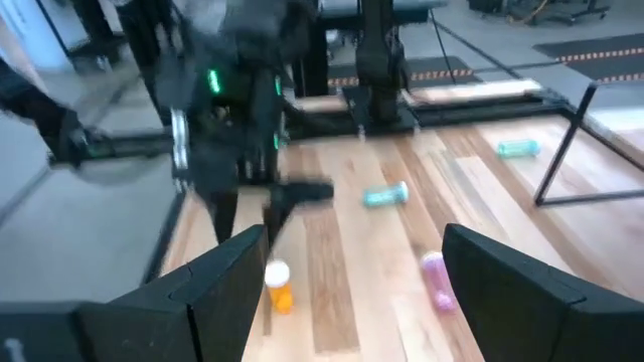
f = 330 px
(1) Give me the depth of the surface at (334, 298). Use metres. Answer in JSON.
Solution: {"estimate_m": 0.373}
(2) Judging from the image, how far is the surface at (443, 167) from the surface at (242, 264)? Use metres. Answer in JSON.
Solution: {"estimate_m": 0.517}
(3) Out of the surface at (155, 251) and the surface at (446, 24), which one is the farther away? Answer in JSON.
Solution: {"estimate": "surface at (446, 24)"}
(4) what is distance of the surface at (443, 167) to the camera
Use metres. Answer in JSON.
Solution: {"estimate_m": 0.548}
